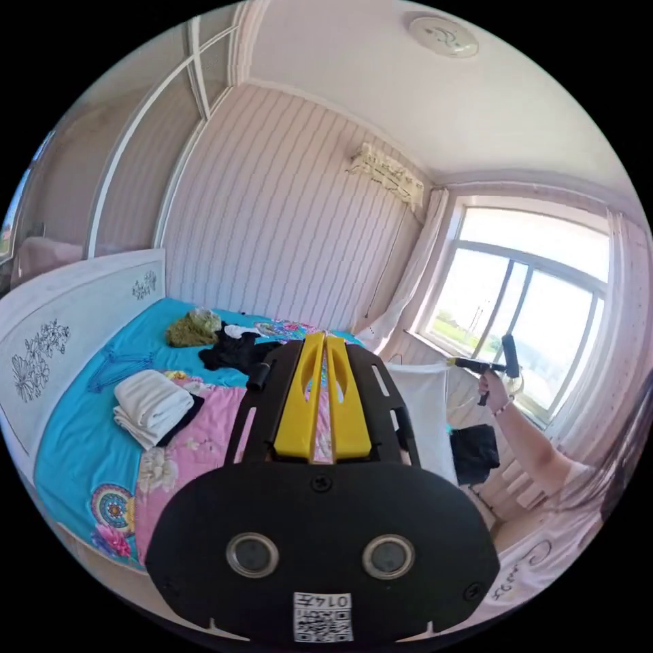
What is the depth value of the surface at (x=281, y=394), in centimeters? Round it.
It's roughly 8 cm from the lens.

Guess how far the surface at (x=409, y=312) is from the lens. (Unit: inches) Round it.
103 in from the camera.

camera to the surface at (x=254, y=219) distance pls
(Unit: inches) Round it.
Around 65 in.

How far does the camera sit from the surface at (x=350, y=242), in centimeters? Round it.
Approximately 218 cm.

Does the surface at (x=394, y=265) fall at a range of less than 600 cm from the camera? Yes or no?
Yes.

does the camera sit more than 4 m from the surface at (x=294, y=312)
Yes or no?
No.

